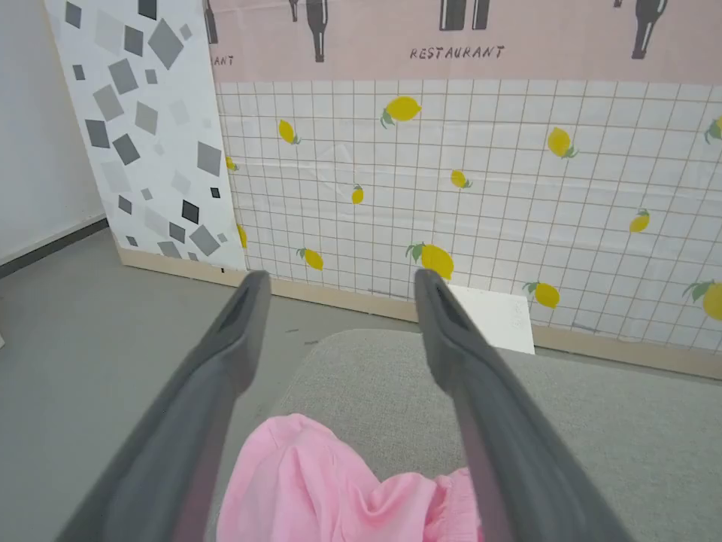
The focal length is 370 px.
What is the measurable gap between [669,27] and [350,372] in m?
0.73

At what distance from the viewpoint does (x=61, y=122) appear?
1.26 meters

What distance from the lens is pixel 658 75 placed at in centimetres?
63.0

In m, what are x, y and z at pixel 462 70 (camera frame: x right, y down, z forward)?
(0.188, -0.377, 0.700)

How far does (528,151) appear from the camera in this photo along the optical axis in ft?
2.43

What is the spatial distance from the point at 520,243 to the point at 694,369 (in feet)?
1.53

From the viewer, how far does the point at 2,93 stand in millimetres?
1060

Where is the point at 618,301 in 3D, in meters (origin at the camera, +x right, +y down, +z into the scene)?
(0.544, 0.064, 0.833)

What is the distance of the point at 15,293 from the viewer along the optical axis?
44.34 inches

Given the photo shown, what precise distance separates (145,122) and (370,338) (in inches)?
35.57

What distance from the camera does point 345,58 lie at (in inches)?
29.17

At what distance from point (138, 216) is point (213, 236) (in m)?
0.29

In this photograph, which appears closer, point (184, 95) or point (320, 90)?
point (320, 90)

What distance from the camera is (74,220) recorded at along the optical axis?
142.0cm

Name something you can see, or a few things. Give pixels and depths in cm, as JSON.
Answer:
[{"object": "garment", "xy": [335, 493], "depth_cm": 21.9}]

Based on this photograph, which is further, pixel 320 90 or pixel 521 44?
pixel 320 90

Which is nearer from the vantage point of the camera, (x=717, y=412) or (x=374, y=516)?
(x=374, y=516)

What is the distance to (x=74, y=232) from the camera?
55.87 inches
